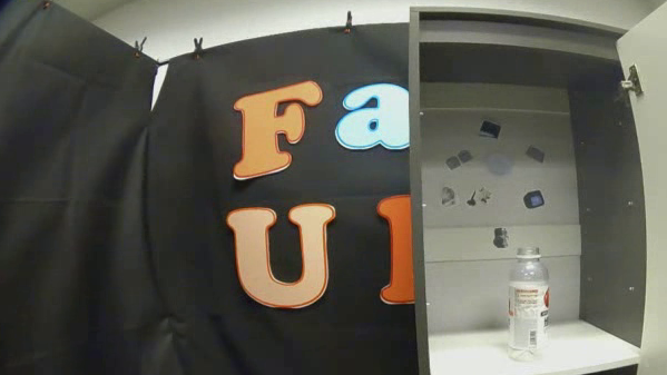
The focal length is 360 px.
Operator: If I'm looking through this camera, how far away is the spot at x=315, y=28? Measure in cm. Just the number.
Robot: 116.1
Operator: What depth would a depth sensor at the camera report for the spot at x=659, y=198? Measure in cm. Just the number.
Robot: 33.8
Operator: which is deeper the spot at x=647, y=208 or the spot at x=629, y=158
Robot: spot at x=629, y=158
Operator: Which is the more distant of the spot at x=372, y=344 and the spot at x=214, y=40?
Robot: spot at x=214, y=40
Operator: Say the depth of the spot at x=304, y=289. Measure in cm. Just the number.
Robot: 94.4
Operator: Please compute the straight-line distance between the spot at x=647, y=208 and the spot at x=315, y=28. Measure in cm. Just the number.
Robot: 116.8
